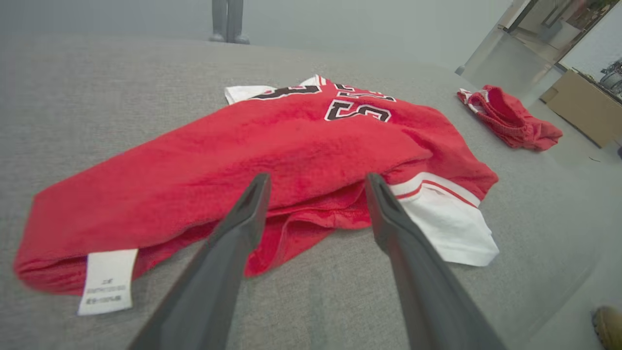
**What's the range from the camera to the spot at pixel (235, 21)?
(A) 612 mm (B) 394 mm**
A

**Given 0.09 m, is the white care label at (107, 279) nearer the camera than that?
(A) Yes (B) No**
B

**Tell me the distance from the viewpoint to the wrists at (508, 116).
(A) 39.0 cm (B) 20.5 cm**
A

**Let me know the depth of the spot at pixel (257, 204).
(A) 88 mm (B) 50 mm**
A

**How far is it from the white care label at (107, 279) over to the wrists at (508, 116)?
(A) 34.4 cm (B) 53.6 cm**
B

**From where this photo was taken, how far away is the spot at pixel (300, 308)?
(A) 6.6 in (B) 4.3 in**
A

